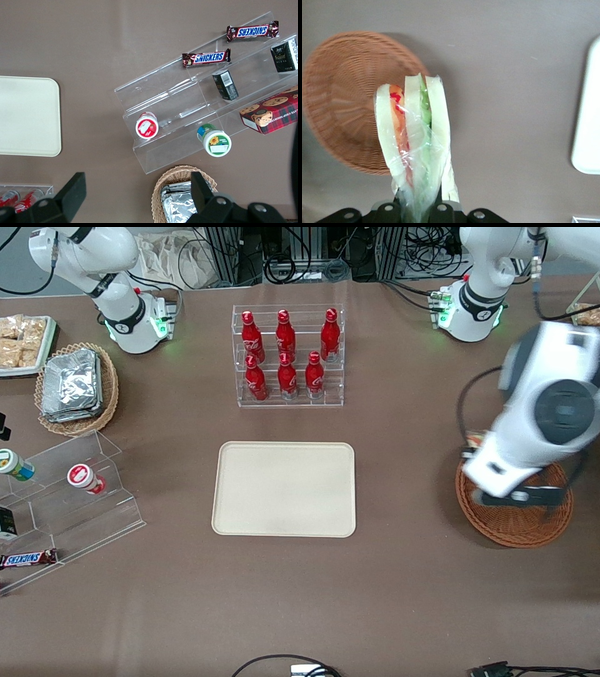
More than 20 cm between the camera and the wicker basket at pixel (348,100)?
=> yes
More than 30 cm between the camera and the sandwich at pixel (415,149)?
=> no
More than 100 cm between the camera and the spot at (338,203)?
=> no
More than 9 cm between the camera and the spot at (416,206)?
=> yes
More than 85 cm between the camera and the spot at (416,20)?
=> no
